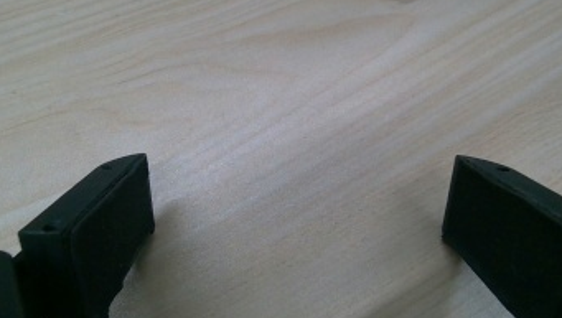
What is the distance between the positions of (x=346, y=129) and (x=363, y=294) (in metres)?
0.052

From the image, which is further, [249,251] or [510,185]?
[249,251]

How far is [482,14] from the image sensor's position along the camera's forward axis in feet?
0.481

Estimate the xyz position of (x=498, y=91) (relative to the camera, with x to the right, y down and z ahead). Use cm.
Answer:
(7.7, -2.4, 12.9)

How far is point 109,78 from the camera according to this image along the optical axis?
0.126 metres

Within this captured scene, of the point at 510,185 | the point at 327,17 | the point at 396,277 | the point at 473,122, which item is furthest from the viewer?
the point at 327,17

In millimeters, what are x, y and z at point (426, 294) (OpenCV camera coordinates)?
(39, 36, 97)

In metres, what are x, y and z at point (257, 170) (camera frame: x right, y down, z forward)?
(-0.007, 0.004, 0.112)

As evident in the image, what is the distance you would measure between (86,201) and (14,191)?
61mm

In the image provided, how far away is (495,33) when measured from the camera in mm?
142

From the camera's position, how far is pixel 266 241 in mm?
102

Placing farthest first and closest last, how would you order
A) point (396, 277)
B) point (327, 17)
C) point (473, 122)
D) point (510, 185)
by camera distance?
point (327, 17) → point (473, 122) → point (396, 277) → point (510, 185)

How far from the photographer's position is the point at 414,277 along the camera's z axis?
0.099 metres

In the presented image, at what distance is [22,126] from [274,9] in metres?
0.102

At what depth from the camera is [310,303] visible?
95mm

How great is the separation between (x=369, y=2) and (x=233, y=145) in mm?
86

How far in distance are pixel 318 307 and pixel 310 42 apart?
9.4 centimetres

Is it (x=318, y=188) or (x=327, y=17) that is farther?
(x=327, y=17)

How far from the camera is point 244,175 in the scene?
11.1 centimetres

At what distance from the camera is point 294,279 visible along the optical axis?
0.321 feet

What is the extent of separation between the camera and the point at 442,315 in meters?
0.095

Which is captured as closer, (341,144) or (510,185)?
(510,185)
